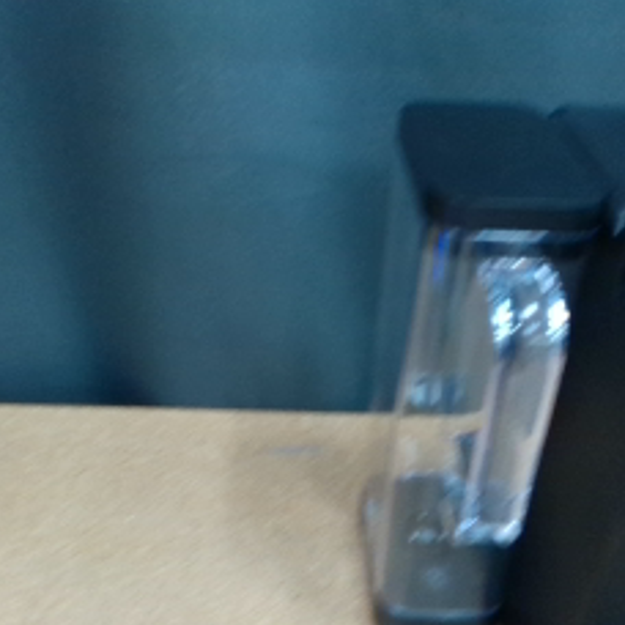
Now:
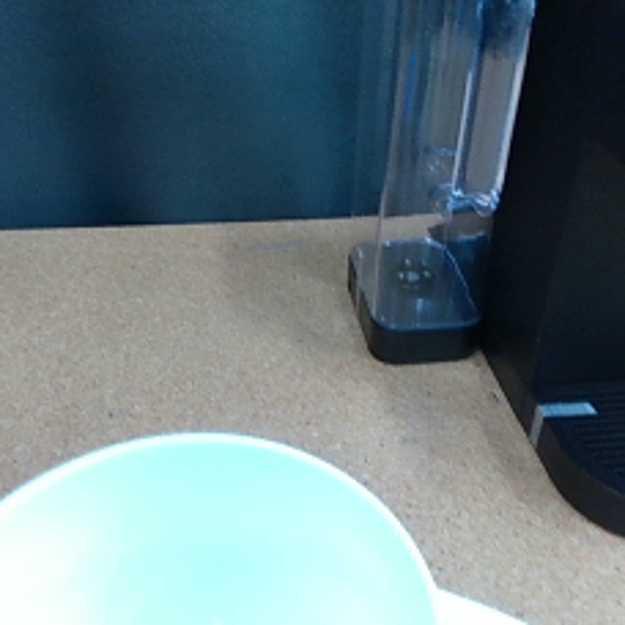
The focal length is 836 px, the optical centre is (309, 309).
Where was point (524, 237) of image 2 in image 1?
[551, 557]
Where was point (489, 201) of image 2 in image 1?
[508, 534]
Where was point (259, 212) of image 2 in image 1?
[275, 402]
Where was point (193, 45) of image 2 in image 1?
[216, 242]
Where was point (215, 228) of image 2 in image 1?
[226, 419]
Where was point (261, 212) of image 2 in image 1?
[278, 402]
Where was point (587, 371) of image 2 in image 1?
out of view
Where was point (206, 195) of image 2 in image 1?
[221, 383]
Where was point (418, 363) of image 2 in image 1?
out of view
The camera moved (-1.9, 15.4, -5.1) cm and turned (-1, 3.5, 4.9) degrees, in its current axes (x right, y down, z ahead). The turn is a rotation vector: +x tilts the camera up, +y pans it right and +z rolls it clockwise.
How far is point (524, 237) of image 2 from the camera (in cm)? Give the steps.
In image 1: (551, 557)
Lens distortion: small
Corrected for the turn = (551, 557) rotated by (1, -3.5, -4.9) degrees = (515, 518)
Disparity in y = 518 - 237 = 281 px
Pixels from centre = 518 - 309 = 209 px
Depth = (focal length * move down - pixels from centre * move ahead) / disparity = (836 * 15.4 - 209 * (-5.1)) / 281 = (12874.4 - (-1065.9)) / 281 = 13940.3 / 281 = 49.6 cm
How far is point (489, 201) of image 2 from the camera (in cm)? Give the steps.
In image 1: (508, 534)
Lens distortion: small
Corrected for the turn = (508, 534) rotated by (1, -3.5, -4.9) degrees = (472, 500)
Disparity in y = 500 - 201 = 299 px
Pixels from centre = 500 - 309 = 191 px
Depth = (focal length * move down - pixels from centre * move ahead) / disparity = (836 * 15.4 - 191 * (-5.1)) / 299 = (12874.4 - (-974.1)) / 299 = 13848.5 / 299 = 46.3 cm
